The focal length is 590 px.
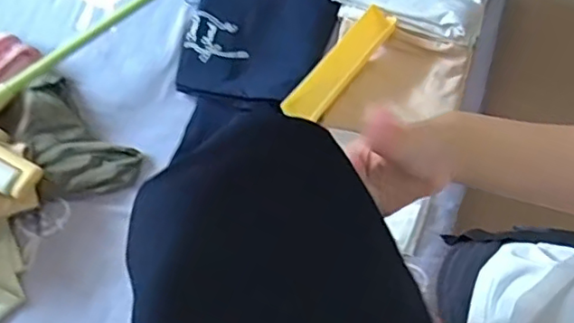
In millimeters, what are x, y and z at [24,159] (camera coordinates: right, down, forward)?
(-393, -3, 965)

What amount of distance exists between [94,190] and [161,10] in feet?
1.13

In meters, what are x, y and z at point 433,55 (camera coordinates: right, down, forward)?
(0.266, -0.190, 1.032)

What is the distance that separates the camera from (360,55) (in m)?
1.03

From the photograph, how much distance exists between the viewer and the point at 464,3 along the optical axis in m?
1.01

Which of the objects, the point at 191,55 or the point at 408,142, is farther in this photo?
the point at 191,55

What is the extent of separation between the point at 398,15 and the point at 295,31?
0.608ft

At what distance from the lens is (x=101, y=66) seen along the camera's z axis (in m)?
1.08

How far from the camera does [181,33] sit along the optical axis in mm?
1102

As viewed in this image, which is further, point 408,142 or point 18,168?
point 18,168

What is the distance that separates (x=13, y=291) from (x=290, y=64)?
1.881ft

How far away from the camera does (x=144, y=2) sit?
1.10 metres

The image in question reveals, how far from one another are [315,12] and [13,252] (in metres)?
0.64

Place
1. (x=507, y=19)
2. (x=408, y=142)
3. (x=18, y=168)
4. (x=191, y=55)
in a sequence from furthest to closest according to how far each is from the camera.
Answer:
(x=507, y=19) > (x=191, y=55) > (x=18, y=168) > (x=408, y=142)

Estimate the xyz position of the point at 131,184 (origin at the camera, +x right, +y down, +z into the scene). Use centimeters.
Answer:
(-25.1, 3.7, 102.4)

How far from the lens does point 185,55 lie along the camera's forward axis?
3.456 ft

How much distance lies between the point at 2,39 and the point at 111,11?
0.18m

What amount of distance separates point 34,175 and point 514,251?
741 mm

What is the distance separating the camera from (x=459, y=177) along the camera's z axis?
1.283 ft

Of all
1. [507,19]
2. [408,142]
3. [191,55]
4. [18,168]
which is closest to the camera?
[408,142]

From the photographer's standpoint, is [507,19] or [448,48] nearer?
[448,48]

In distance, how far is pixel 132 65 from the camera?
109.4 cm

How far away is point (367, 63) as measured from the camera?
105.2 cm
